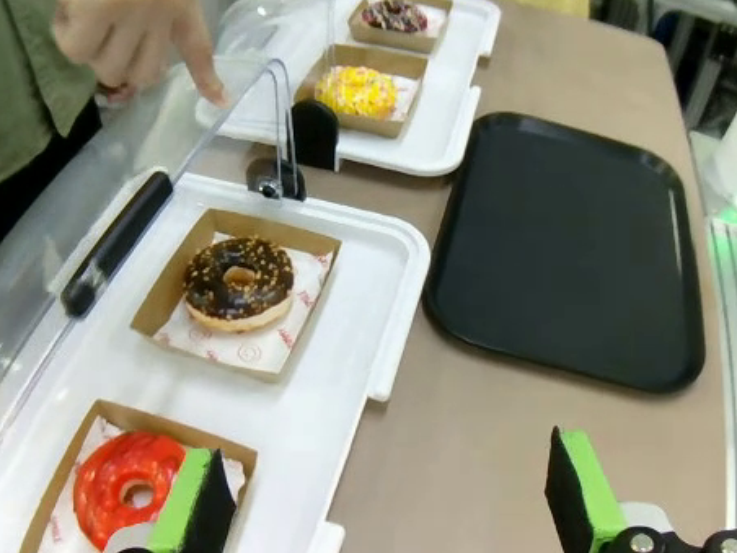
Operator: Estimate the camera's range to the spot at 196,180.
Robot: 56.0cm
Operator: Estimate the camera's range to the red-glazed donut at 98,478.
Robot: 35.1cm
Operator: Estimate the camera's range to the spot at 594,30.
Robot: 90.7cm
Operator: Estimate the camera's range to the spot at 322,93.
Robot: 66.1cm
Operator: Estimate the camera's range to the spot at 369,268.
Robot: 52.6cm
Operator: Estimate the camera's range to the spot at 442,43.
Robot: 80.9cm
